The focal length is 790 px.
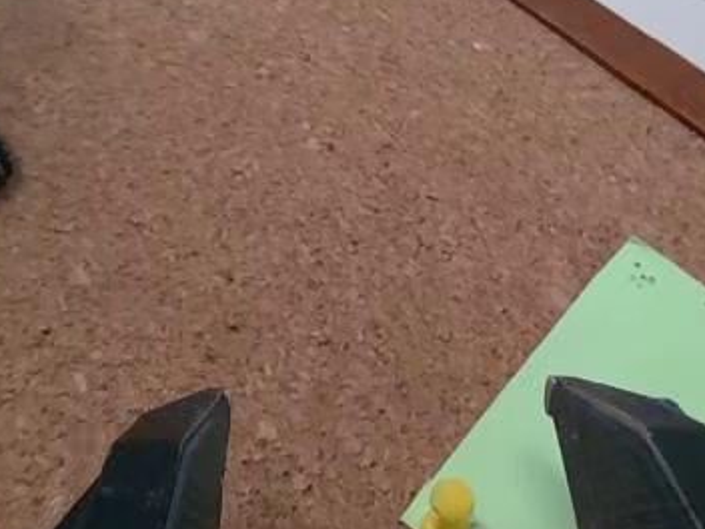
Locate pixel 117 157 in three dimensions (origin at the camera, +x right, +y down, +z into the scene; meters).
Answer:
(-0.054, -0.024, 0.179)

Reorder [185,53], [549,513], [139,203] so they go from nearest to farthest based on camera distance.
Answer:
[549,513], [139,203], [185,53]

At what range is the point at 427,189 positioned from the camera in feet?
0.58

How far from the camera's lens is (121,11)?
0.715ft

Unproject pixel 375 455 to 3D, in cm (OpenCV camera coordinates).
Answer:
(0.4, 3.3, 13.2)

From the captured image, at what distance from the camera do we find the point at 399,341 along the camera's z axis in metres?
0.15

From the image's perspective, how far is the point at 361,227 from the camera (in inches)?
6.58

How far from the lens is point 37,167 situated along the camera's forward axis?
0.18 m

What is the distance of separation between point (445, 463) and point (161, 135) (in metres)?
0.10

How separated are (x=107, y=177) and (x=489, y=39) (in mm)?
107

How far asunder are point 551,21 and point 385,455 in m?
0.14

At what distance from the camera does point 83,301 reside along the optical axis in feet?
0.50

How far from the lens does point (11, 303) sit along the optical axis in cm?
15.0

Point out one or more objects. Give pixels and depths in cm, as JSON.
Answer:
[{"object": "yellow pushpin", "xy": [445, 513], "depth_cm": 11.4}, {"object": "green note", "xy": [613, 335], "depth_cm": 15.1}]

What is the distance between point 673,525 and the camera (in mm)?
71

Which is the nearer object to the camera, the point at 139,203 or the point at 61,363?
the point at 61,363

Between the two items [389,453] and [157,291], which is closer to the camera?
[389,453]

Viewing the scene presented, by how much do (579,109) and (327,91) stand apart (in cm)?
6.1
